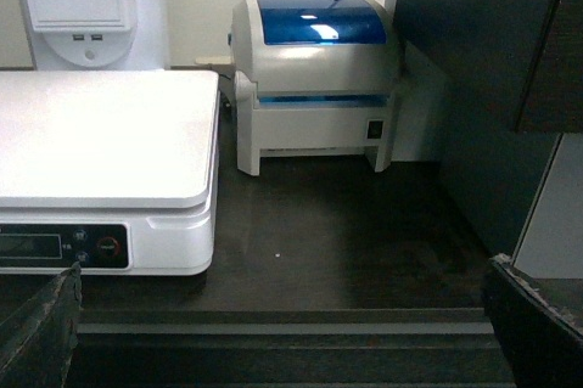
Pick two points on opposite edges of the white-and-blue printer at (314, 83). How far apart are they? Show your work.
Actual span ≈ 16.5 cm
Edge pixels: (235, 85), (397, 81)
Span in pixels = √((397 − 235)² + (85 − 81)²) = 162 px
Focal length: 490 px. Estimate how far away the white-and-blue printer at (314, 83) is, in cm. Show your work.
Depth = focal length × actual span ÷ span in pixels = 490 × 16.5 ÷ 162 = 49.9 cm
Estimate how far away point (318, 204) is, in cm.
51.0
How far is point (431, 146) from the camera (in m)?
0.56
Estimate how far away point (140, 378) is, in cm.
41.5
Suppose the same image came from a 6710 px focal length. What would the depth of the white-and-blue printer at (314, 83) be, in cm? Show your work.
Depth = focal length × actual span ÷ span in pixels = 6710 × 16.5 ÷ 162 = 683.4 cm
